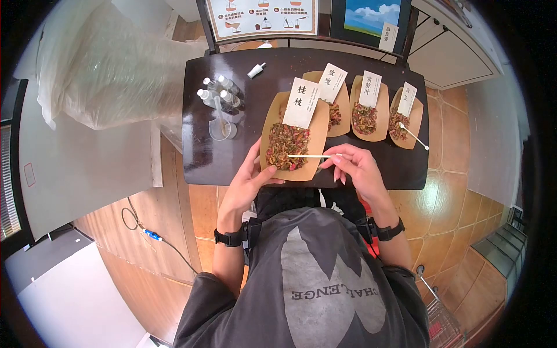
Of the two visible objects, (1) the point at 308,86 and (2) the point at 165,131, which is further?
(2) the point at 165,131

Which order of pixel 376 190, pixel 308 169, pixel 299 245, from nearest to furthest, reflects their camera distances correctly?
1. pixel 376 190
2. pixel 299 245
3. pixel 308 169

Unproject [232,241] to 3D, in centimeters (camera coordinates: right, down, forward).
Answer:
(-6.4, 12.3, 34.2)

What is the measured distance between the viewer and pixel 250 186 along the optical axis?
310 mm

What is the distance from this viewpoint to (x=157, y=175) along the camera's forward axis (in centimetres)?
115.0

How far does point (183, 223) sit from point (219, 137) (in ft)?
3.42

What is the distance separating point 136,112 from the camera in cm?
46.0

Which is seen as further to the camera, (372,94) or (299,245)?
(372,94)

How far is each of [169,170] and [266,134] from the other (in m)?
1.04

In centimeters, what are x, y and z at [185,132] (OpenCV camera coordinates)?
(-22.7, -14.1, 46.6)

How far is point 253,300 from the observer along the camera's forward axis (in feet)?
0.74

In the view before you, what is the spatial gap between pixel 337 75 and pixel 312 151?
0.709 feet

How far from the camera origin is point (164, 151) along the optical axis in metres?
1.10

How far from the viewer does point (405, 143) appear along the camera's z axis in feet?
1.21

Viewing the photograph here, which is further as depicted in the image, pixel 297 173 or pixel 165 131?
pixel 165 131

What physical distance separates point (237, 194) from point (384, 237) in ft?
1.00

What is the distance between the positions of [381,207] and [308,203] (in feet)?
0.69

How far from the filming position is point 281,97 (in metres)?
0.31

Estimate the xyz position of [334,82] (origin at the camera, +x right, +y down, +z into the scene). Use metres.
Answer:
(0.174, -0.244, 0.367)

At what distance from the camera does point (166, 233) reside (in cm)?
127.3

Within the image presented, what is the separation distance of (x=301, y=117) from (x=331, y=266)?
27.3cm

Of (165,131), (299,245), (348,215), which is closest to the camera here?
(299,245)

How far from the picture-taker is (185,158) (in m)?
0.48
